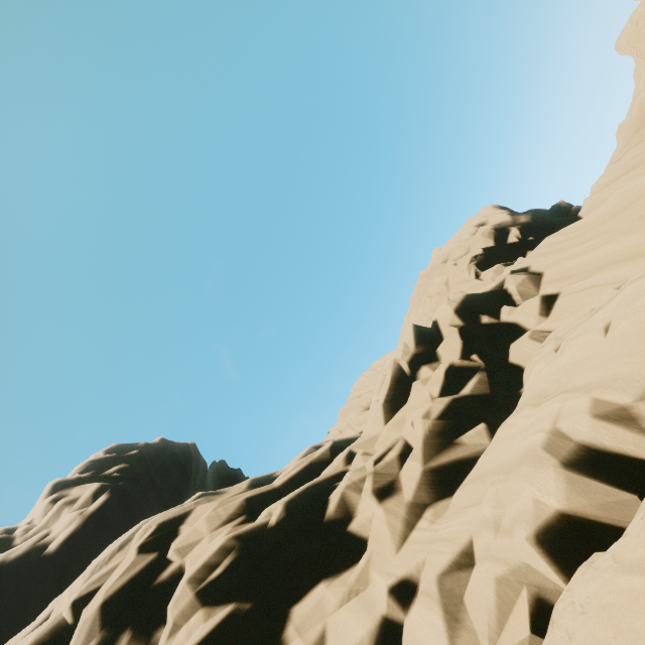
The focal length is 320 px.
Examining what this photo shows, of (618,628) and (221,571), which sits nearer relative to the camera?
(618,628)

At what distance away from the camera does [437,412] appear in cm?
1025

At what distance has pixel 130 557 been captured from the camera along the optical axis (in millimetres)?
11594

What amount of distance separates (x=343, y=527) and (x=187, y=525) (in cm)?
631

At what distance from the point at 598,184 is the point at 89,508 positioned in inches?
1757

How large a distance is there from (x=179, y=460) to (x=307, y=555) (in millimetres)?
40059

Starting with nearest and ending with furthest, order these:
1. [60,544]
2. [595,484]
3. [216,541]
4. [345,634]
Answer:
[595,484] → [345,634] → [216,541] → [60,544]

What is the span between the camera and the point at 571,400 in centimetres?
657

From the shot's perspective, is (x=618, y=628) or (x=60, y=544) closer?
(x=618, y=628)

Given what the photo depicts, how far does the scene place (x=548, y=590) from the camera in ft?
17.6

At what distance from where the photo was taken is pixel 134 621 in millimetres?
9852

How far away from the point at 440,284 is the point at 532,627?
16.6 metres

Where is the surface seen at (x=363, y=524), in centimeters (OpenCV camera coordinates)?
(114, 565, 902)

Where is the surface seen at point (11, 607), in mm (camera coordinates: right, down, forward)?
(-21089, 19312, 21875)

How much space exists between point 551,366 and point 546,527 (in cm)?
445

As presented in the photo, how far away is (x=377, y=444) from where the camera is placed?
1174cm

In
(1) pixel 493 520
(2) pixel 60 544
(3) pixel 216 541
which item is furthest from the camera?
(2) pixel 60 544

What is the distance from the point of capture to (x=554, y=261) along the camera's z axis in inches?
503

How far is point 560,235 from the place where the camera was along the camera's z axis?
13.2m

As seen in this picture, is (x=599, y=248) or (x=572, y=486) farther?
(x=599, y=248)

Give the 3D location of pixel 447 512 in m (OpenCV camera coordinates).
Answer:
(3.14, 4.76, 8.08)

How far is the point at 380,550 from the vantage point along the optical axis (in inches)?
322

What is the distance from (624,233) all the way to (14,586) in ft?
135
